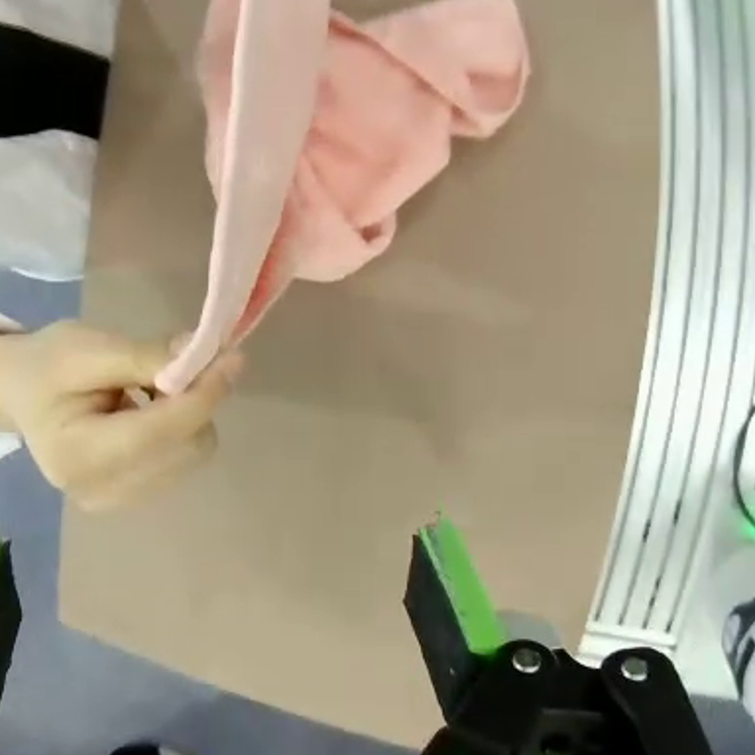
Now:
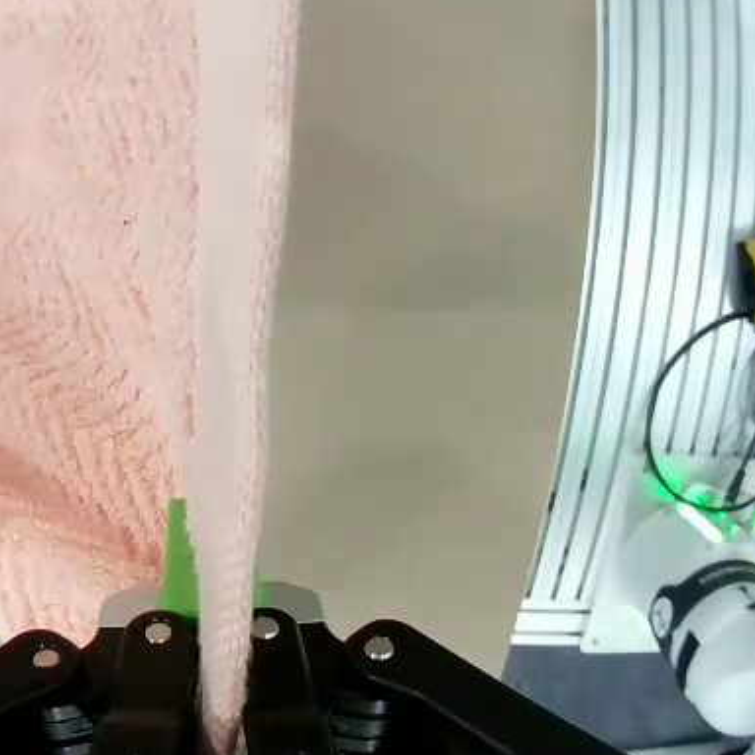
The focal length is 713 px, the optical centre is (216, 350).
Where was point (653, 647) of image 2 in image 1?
[736, 693]
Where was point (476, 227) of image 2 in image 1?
[564, 249]
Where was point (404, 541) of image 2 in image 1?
[496, 516]
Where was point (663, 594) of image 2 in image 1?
[735, 612]
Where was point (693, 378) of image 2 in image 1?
out of view
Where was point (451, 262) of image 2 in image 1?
[543, 276]
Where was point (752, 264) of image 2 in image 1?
out of view
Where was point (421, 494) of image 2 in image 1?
[513, 473]
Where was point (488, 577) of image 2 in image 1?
[567, 560]
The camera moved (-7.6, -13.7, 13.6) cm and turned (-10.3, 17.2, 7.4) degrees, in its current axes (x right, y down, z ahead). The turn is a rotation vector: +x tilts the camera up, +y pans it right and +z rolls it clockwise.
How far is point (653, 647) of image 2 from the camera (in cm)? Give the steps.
In image 1: (736, 693)
Lens distortion: too large to triangulate
Depth by eye ≈ 63.9 cm
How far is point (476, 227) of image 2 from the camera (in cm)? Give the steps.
In image 1: (564, 249)
Lens distortion: too large to triangulate
Depth by eye ≈ 47.2 cm
